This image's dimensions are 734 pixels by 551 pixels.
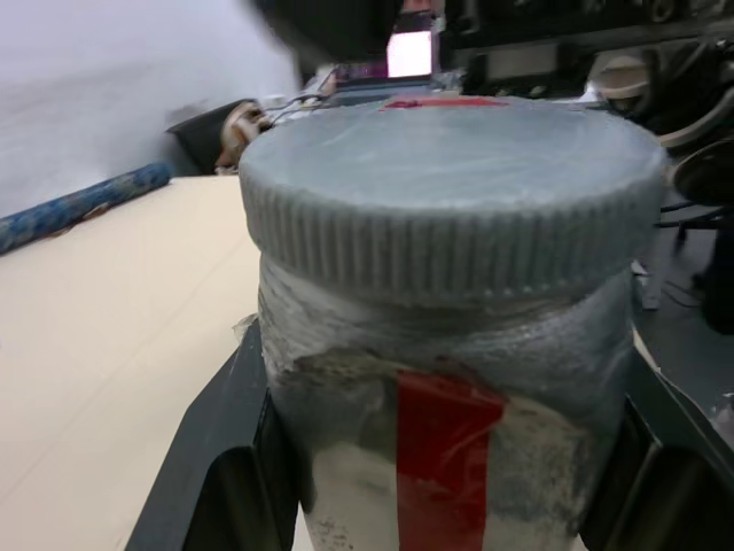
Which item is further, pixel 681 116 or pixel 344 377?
pixel 681 116

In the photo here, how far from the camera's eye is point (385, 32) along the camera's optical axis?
0.098m

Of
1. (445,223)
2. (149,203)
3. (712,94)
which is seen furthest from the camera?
(149,203)

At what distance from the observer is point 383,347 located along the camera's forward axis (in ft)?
0.180

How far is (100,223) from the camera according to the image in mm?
707

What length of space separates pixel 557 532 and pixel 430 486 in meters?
0.022

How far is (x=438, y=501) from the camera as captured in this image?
5.9 centimetres

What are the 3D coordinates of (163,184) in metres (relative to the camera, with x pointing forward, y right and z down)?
(0.828, -0.369, -0.171)

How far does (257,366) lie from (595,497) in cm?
5.4

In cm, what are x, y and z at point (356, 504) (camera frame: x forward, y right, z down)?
(6.4, -0.1, 3.2)

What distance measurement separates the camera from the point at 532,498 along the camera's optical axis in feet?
0.196

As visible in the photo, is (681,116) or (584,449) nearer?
(584,449)

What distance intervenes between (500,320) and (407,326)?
0.036 ft

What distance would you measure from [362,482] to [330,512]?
0.010 meters

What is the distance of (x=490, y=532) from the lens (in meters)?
0.062

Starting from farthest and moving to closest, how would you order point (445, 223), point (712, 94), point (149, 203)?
1. point (149, 203)
2. point (712, 94)
3. point (445, 223)

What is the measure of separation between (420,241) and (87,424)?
35.2cm

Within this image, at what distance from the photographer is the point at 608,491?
63 millimetres

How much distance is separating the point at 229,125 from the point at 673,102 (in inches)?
36.65

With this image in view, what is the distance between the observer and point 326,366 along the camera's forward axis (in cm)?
5.7

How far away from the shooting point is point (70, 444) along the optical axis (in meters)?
0.302

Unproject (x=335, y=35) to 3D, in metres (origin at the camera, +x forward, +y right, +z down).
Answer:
(0.085, -0.006, -0.046)

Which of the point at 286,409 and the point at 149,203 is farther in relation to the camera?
the point at 149,203
